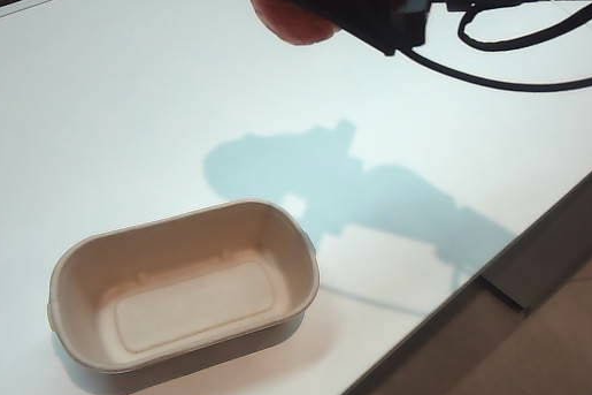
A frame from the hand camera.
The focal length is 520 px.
(1) How far should the jaws open to grab the beige lunchbox? Round it.
Solution: ~12 cm
(2) What is the length of the beige lunchbox at its widest or tallest, whichever is longer? Round it.
Solution: ~19 cm
(3) Now find how far the beige lunchbox at (67, 275) is from the orange at (291, 15). Round it.
Solution: ~24 cm
(4) When you look at this picture and think about how far things are from the camera, which would you say is nearer, the orange or the beige lunchbox?
Solution: the orange
